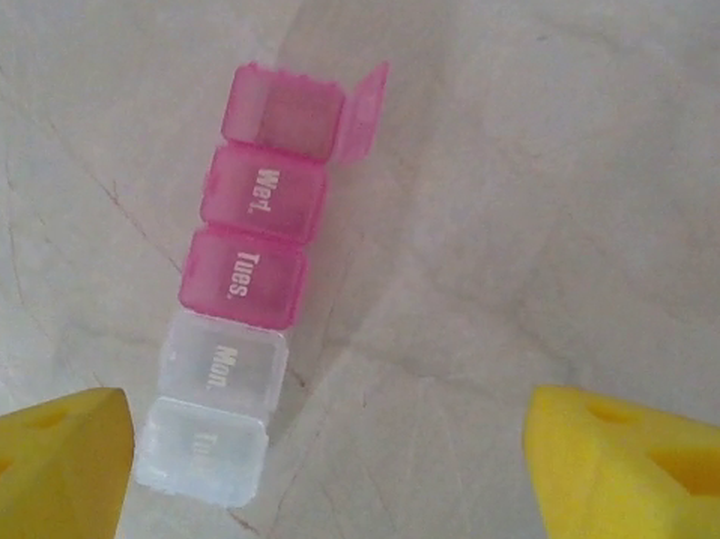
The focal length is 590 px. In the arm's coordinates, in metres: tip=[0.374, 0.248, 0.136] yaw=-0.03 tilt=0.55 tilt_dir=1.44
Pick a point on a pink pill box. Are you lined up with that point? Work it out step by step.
Pink pill box: pixel (244, 278)
Going straight down, the gripper lands at: (305, 324)
Offset right in the image ≈ -0.021 m
Offset up in the image ≈ 0.018 m
Image right, in the arm's axes = (cos(yaw), sin(yaw)) = (cos(-0.03), sin(-0.03)) = (1.000, -0.030)
Image up, in the arm's axes = (-sin(yaw), cos(yaw)) = (0.030, 1.000)
Move = offset right × image right + offset up × image up = -0.021 × (1.000, -0.030) + 0.018 × (0.030, 1.000) = (-0.020, 0.019) m
Goal = tip + move = (0.374, 0.248) + (-0.020, 0.019) = (0.354, 0.267) m
Length of the move = √((-0.020)² + 0.019²) = 0.028 m
Lined up (within 0.02 m)? 0.028 ≥ 0.02, so no
